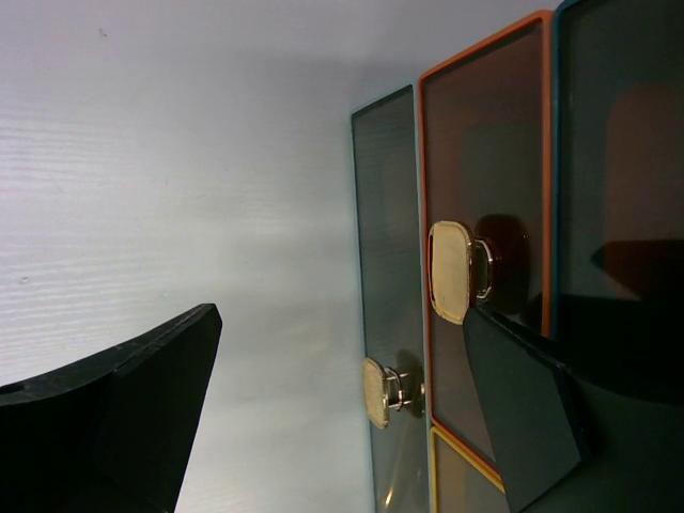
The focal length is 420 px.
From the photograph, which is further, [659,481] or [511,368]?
[511,368]

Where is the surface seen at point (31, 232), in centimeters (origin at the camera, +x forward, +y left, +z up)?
(20.8, 15.3, 1.1)

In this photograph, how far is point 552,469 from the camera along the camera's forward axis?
0.278 ft

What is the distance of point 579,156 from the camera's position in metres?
0.115

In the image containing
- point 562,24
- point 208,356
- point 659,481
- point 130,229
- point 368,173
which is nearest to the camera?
point 659,481

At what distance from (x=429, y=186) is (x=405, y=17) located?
0.147 m

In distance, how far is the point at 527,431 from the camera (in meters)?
0.096

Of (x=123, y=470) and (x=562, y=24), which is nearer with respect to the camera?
(x=123, y=470)

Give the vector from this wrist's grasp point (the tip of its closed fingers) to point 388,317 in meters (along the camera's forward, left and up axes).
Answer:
(0.093, -0.029, -0.016)

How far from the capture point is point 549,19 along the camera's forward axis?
11.8 centimetres

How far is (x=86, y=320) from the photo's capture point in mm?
222

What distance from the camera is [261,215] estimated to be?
0.817 ft

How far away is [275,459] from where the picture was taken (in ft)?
0.886

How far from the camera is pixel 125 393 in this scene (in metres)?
0.087

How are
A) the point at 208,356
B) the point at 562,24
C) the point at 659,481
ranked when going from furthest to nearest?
the point at 208,356 > the point at 562,24 > the point at 659,481

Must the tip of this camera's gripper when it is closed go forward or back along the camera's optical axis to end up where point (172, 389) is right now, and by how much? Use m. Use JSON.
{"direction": "back", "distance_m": 0.039}

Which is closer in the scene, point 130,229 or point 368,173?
point 130,229

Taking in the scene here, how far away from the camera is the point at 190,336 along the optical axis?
0.403 feet

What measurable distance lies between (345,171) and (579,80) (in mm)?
163

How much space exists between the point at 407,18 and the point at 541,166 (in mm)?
189

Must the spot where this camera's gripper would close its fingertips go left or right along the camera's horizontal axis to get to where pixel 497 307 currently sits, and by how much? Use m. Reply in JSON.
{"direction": "right", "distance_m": 0.057}

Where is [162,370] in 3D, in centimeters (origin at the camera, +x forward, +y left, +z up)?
(10.4, 4.4, -2.9)

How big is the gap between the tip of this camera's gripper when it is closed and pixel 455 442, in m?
0.091

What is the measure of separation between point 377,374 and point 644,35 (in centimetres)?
18.9

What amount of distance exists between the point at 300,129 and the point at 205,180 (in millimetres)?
63

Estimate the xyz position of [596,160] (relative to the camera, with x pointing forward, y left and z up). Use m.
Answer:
(0.111, -0.069, 0.025)

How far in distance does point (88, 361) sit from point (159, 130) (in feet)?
0.538
